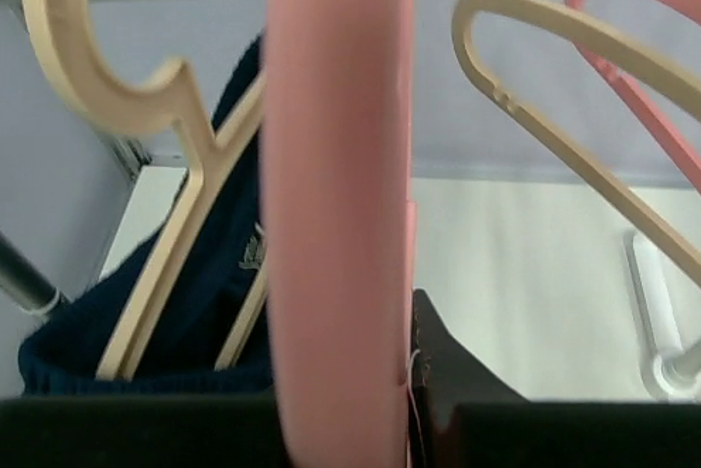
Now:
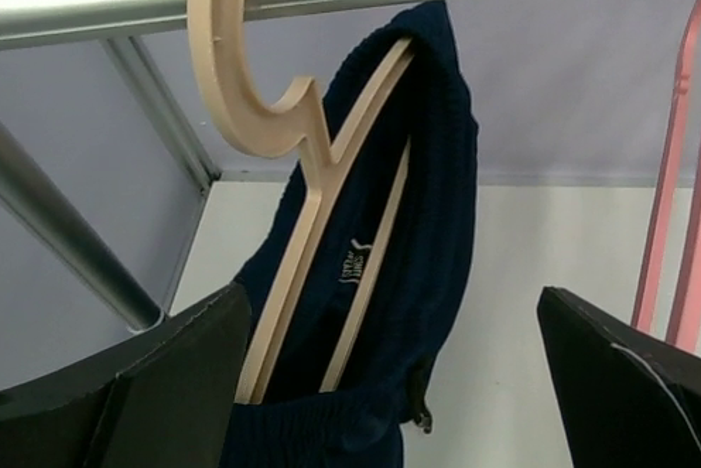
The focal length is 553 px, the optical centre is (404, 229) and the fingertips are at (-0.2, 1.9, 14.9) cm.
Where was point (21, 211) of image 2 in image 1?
out of view
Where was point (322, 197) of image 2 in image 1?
[205, 181]
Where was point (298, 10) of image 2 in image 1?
out of view
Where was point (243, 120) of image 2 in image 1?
[96, 97]
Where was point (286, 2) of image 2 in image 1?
out of view
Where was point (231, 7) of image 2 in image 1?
out of view
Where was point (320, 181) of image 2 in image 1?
[202, 165]
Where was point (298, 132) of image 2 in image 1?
[170, 113]
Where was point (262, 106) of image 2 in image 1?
[119, 85]
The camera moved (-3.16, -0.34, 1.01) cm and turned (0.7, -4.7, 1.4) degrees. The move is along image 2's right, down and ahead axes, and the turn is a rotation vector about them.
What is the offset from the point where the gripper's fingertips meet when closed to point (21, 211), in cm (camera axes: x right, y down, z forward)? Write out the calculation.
Same point in image 1: out of view, so can't triangulate
Depth: about 21.2 cm
Right of the camera: about -14.9 cm
Down from the camera: about -0.7 cm
Offset = (right, down, depth) - fingertips = (-14.9, -0.7, 21.2) - (-0.2, 1.9, 14.9) = (-14.7, -2.6, 6.3) cm
Between the fingers? no
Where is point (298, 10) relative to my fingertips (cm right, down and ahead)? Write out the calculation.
Same point in image 1: out of view, so can't triangulate
Depth: about 15.4 cm
Right of the camera = (x - centre x) * depth / focal length = (298 - 404) * 15.4 / 553 = -3.0 cm
Down from the camera = (y - centre y) * depth / focal length = (10 - 229) * 15.4 / 553 = -6.1 cm
Offset = (right, down, depth) - fingertips = (-3.0, -6.1, 15.4) - (-0.2, 1.9, 14.9) = (-2.8, -8.0, 0.5) cm
Between the fingers? no
